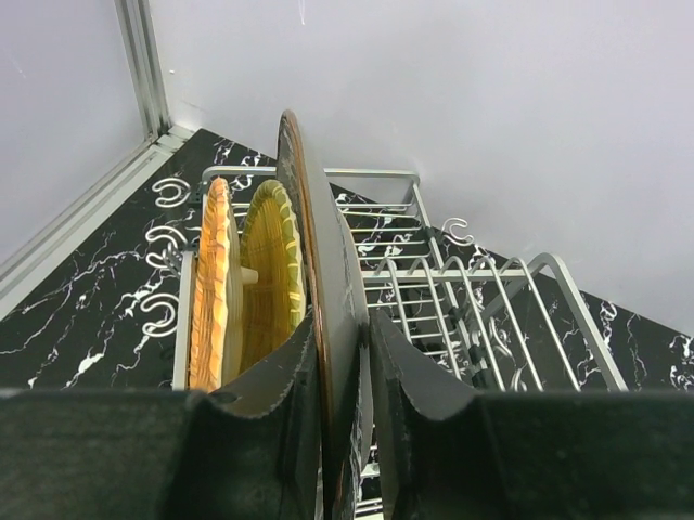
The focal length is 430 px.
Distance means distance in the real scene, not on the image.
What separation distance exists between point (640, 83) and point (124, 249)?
0.627 metres

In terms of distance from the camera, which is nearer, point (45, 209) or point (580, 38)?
point (580, 38)

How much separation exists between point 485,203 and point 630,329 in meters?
0.305

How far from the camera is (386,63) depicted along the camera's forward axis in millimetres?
511

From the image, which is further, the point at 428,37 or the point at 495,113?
the point at 495,113

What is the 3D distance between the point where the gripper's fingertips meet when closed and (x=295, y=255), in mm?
48

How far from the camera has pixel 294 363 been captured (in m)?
0.096

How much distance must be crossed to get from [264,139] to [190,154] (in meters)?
0.118

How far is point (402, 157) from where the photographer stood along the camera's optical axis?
0.607 meters

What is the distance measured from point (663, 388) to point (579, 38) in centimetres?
49.2

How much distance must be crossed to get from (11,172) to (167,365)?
303 mm

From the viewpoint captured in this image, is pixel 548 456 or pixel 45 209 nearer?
pixel 548 456

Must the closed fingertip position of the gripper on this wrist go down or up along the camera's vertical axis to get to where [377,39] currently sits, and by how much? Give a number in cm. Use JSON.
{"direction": "up", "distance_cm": 28.3}

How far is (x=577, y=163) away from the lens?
0.522m

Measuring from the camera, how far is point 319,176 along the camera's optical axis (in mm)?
134

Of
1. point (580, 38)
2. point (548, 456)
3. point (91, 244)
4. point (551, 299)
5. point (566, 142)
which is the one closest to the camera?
point (548, 456)

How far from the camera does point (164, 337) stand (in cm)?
49.5

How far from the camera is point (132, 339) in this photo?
48.6cm

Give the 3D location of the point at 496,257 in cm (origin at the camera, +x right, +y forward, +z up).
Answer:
(23.1, 67.6, 1.2)

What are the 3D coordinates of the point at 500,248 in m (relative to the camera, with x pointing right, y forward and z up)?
(0.236, 0.672, 0.025)

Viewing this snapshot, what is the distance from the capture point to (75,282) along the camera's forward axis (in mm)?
510

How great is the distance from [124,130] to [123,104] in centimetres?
4.2

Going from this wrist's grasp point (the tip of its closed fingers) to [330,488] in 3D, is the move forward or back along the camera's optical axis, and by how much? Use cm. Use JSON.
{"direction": "back", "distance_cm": 4.5}

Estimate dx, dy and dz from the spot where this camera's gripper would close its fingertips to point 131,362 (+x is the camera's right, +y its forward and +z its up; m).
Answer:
(-0.244, 0.322, -0.090)

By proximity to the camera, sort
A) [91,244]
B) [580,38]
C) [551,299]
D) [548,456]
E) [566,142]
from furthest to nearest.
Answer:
[551,299] > [91,244] > [566,142] > [580,38] > [548,456]

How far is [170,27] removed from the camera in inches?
22.72

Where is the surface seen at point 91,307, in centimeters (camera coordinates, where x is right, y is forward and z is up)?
(-30.7, 49.7, -5.0)
